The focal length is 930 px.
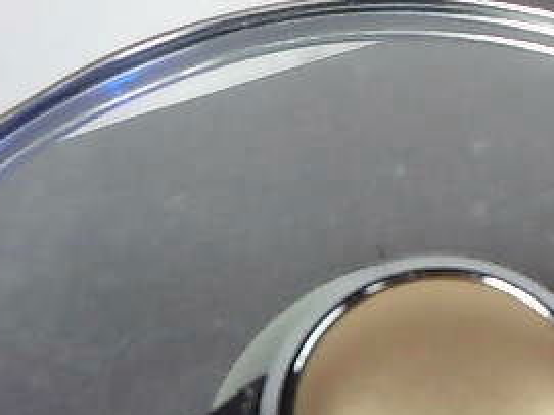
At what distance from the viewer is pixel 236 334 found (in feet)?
2.149

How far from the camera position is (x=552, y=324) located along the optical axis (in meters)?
0.107

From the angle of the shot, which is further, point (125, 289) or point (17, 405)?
point (125, 289)

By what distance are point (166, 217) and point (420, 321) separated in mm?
675

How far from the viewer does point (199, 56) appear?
0.179m

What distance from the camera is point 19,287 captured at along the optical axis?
2.539 feet

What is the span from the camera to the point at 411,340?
10.8 centimetres

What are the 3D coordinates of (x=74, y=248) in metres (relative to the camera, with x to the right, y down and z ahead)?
(-0.159, 0.033, 0.786)

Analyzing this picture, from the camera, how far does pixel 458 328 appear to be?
0.353 feet

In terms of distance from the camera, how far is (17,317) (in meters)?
0.746

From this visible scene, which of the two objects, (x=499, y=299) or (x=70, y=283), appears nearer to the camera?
(x=499, y=299)

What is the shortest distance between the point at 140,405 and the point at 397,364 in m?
0.553

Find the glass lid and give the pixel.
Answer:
(180,193)

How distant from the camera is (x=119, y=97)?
0.580ft

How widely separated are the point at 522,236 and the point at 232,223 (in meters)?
0.234

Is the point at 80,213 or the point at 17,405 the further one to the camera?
the point at 80,213

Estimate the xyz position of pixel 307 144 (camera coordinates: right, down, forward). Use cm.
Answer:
(2.6, -5.3, 78.4)

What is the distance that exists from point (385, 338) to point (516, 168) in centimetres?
59.4
